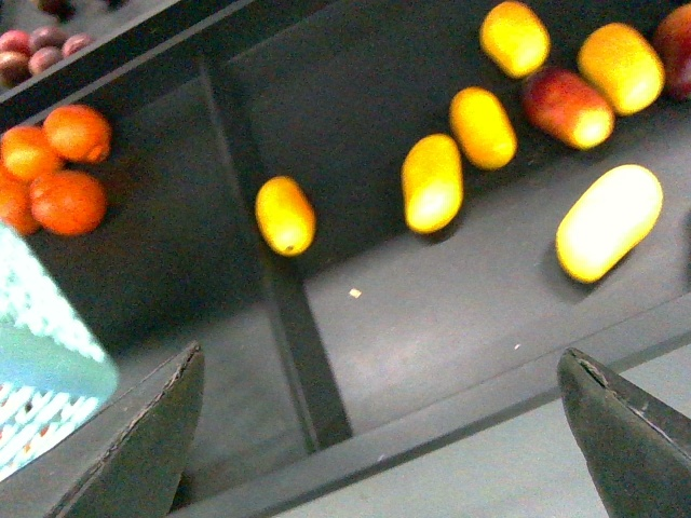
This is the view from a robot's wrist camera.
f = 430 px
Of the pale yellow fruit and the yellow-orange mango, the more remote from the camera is the yellow-orange mango.
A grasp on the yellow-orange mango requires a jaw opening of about 71 millimeters.
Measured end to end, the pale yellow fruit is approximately 118 millimeters.
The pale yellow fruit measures 67 millimeters across.
